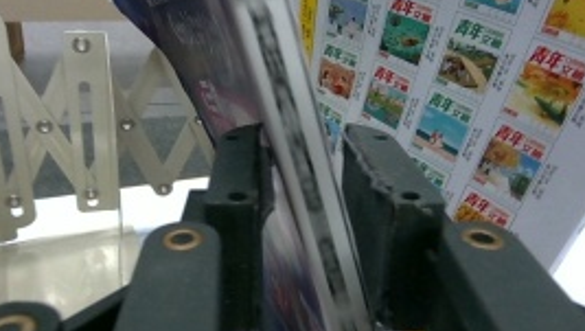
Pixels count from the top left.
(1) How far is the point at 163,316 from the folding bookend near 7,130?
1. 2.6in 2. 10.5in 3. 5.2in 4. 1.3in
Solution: 2.
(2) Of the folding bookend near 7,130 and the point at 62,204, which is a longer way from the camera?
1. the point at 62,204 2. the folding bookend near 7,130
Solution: 1.
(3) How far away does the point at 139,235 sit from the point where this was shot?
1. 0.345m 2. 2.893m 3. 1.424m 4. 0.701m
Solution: 1.
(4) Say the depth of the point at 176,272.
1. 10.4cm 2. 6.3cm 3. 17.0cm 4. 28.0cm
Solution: 2.
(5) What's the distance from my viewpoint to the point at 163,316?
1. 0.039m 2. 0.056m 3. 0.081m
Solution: 2.
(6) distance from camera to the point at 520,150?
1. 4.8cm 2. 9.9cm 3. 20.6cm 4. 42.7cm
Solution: 3.
